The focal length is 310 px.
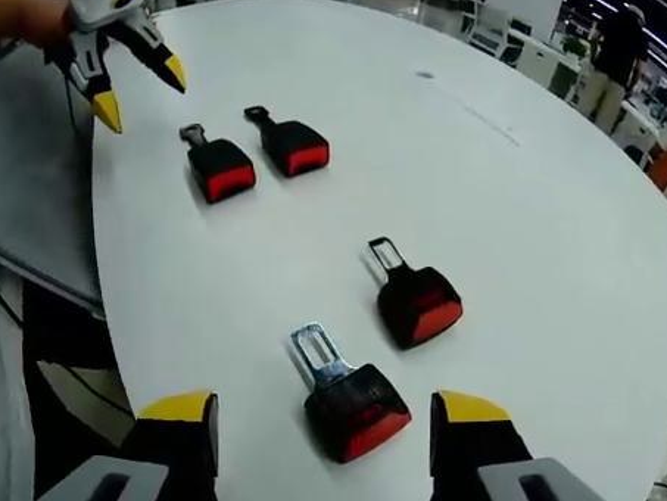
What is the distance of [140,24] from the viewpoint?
224 millimetres

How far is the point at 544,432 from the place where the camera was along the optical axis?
0.177m

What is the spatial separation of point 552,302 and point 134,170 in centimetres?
48.0

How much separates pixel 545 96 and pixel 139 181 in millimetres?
1202

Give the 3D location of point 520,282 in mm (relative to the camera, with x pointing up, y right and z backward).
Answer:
(-29, 188, -272)

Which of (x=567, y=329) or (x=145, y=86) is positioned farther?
(x=145, y=86)

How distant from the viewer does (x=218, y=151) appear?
11.11 inches

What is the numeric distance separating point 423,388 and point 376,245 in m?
0.122

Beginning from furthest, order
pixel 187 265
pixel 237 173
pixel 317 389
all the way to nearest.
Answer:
pixel 237 173
pixel 187 265
pixel 317 389

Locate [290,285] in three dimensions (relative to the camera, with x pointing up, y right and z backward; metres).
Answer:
(-0.026, -0.032, -0.235)

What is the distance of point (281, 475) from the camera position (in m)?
0.148

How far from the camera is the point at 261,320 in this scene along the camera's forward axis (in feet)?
0.698

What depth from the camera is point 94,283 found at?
0.210 m

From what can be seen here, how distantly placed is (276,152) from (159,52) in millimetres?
178

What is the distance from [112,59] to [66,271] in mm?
845

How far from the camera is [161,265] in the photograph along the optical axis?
22.8 cm

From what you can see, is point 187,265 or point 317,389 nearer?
point 317,389

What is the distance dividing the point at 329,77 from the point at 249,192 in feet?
1.184

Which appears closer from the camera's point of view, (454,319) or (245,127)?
(454,319)

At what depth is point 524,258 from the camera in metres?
0.294

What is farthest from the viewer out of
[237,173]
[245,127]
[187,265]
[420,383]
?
[245,127]

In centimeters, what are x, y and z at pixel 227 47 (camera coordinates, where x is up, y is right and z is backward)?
(51.1, -25.1, -62.8)

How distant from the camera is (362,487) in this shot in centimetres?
14.9
